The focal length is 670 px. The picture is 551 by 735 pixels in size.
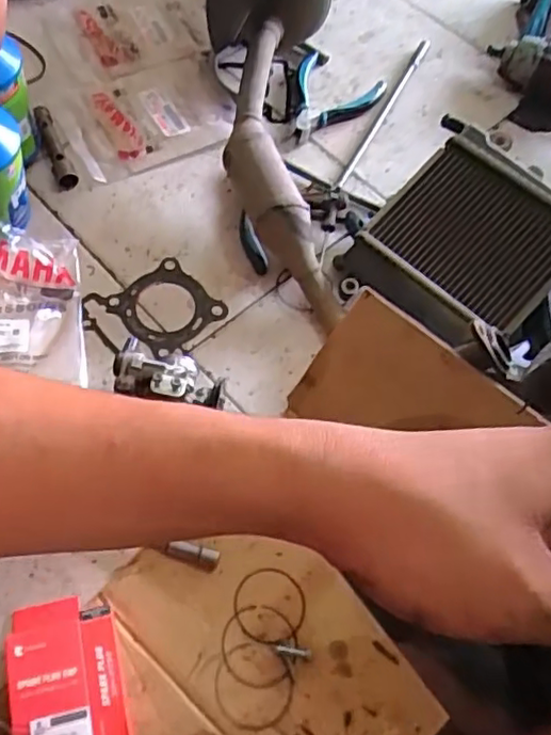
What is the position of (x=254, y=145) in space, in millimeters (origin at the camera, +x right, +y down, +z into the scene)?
(-23, -228, 680)

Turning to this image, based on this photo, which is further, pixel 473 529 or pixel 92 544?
pixel 92 544

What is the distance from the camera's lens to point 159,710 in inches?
19.84

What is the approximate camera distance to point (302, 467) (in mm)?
217

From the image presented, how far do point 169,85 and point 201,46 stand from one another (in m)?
0.084

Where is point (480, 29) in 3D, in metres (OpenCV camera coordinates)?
(0.302, -0.502, 1.003)

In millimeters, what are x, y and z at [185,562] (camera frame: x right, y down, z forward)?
(-74, 158, 548)

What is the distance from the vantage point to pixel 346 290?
0.677m

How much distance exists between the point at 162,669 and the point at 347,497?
0.375 metres

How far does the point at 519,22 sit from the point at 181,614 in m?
0.960

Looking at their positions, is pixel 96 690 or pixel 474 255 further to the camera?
pixel 474 255

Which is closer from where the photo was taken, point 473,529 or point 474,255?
point 473,529

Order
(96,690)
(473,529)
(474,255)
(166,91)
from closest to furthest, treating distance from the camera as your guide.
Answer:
(473,529) < (96,690) < (474,255) < (166,91)

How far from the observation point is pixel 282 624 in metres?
0.540

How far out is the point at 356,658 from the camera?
536mm

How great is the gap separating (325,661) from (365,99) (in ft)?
2.146

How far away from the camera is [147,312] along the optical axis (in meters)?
0.669

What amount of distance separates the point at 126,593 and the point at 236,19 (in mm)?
567

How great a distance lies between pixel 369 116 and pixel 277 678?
646mm

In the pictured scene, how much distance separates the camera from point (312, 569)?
1.833 feet

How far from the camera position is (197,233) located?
72.9 centimetres

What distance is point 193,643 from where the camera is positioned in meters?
0.525

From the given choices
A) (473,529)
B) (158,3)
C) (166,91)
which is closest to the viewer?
(473,529)
